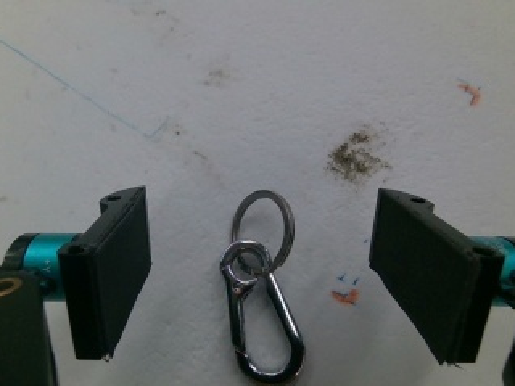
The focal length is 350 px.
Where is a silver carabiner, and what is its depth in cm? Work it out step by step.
Position in the image: (240, 285)
Edges: (231, 319), (286, 304)
Size in the image = √((286 - 231)² + (319 - 304)²) = 57 px
Actual size ≈ 2.1 cm
Distance from the camera = focal length × actual size / size in the image = 350 × 2.1 / 57 = 12.9 cm
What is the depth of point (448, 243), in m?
0.070
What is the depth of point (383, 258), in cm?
9.4
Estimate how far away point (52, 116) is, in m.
0.173
